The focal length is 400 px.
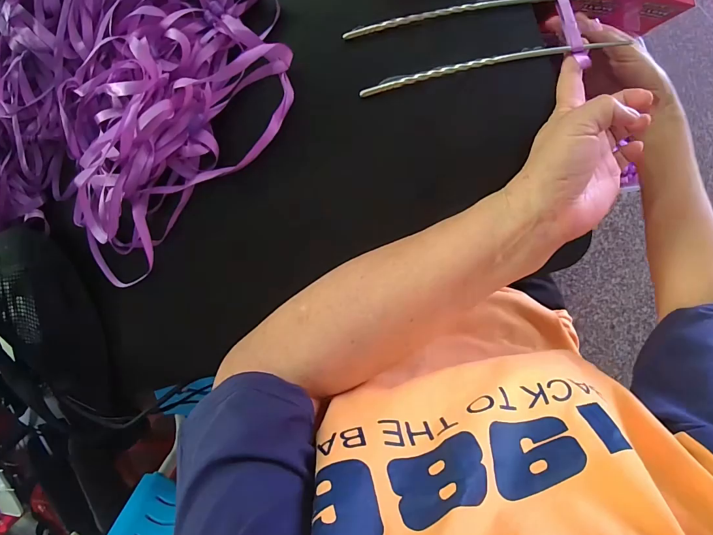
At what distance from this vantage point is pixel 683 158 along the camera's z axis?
26.3 centimetres

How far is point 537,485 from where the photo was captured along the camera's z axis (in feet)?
0.574

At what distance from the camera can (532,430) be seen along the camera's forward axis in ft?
0.681

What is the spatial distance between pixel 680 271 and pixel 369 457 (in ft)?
1.022

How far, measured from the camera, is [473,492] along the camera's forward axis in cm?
16.7

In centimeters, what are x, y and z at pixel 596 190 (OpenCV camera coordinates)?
(15.8, -5.5, 23.2)

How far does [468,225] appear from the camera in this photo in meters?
0.241

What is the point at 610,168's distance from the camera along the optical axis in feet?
0.793

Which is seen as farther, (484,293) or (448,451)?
(484,293)

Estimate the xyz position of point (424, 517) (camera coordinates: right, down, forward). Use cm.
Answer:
(2.6, 12.2, 16.7)

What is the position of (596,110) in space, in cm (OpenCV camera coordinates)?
(14.3, -10.3, 20.5)

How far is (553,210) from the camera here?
224 millimetres

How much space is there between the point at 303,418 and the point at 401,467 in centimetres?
7.3

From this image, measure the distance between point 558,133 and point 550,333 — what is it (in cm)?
23.2

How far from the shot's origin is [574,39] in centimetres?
23.9

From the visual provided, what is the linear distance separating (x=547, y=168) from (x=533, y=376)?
0.456 feet

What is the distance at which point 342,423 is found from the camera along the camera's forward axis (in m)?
0.231

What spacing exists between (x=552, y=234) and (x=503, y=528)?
0.585ft

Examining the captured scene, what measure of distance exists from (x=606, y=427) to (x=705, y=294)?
0.199 metres
